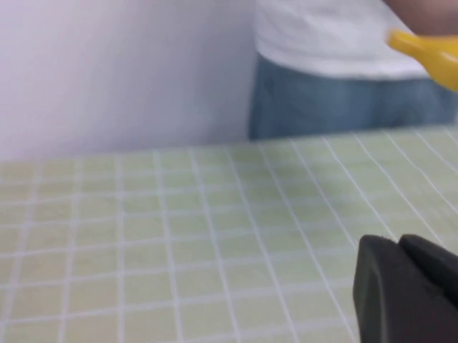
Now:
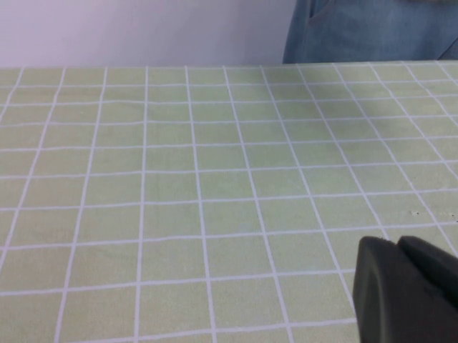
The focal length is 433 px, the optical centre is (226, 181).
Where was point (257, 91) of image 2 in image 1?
[224, 174]
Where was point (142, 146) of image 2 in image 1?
[117, 244]
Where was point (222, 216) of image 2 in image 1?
[196, 316]
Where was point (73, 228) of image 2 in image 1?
[55, 341]
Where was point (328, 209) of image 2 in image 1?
[294, 300]
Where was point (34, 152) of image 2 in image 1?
[15, 258]
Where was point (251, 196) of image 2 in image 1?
[222, 291]
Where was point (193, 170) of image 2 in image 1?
[167, 267]
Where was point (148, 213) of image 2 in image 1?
[126, 318]
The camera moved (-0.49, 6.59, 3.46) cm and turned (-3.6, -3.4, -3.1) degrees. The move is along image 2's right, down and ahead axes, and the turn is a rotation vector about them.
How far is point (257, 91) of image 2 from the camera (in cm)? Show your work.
Match in image 1: (224, 174)
Lens distortion: small
With the camera's turn undone = (224, 174) rotated by (3.6, 3.4, 3.1) degrees = (251, 147)
Disparity in y = 147 - 91 = 56 px
Pixels from centre = 147 - 181 = -34 px
Depth = (focal length * move down - pixels from centre * move ahead) / disparity = (433 * 6.59 - (-34) * 3.46) / 56 = (2853.47 - (-117.64)) / 56 = 2971.11 / 56 = 53.1 cm
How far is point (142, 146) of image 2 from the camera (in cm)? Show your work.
Match in image 1: (117, 244)
Lens distortion: small
With the camera's turn undone = (117, 244) rotated by (3.6, 3.4, 3.1) degrees = (142, 211)
Disparity in y = 211 - 146 = 65 px
Pixels from centre = 211 - 181 = 30 px
Depth = (focal length * move down - pixels from centre * move ahead) / disparity = (433 * 6.59 - 30 * 3.46) / 65 = (2853.47 - 103.8) / 65 = 2749.67 / 65 = 42.3 cm
